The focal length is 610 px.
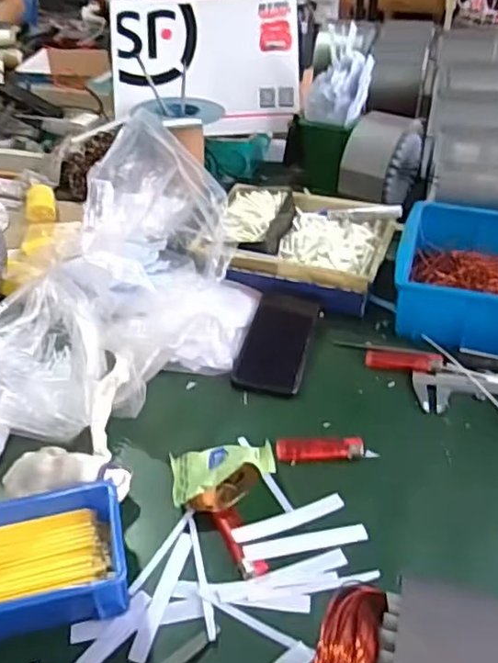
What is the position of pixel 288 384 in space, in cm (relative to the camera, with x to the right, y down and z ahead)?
(4.3, 5.8, 67.6)

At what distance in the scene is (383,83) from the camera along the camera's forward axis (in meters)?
1.31

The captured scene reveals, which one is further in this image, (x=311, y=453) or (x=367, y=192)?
(x=367, y=192)

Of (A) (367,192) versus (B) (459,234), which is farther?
(A) (367,192)

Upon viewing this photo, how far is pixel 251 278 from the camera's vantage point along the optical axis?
0.79 m

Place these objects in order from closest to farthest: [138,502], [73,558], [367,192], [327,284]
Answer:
[73,558], [138,502], [327,284], [367,192]

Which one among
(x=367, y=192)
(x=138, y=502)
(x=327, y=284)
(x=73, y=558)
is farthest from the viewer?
(x=367, y=192)

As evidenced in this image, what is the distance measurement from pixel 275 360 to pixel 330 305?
11.2 cm

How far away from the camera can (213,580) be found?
504 millimetres

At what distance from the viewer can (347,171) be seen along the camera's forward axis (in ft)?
3.08

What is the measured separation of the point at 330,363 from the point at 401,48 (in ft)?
3.02

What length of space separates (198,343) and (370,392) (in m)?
0.20

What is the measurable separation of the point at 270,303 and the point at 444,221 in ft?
0.89

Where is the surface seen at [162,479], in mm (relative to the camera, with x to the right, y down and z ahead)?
(-84, 142, 584)

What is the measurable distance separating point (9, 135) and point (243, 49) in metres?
0.49

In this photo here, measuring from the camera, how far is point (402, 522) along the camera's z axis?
543mm

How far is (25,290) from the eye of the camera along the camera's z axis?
2.098 feet

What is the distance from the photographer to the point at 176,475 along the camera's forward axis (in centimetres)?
57.1

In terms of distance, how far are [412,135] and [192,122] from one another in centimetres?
35.0

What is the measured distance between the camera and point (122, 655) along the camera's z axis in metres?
0.46

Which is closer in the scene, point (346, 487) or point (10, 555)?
point (10, 555)

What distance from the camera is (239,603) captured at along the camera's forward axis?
0.49 m

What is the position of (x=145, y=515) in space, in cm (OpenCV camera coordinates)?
(-9.5, 16.8, 55.5)
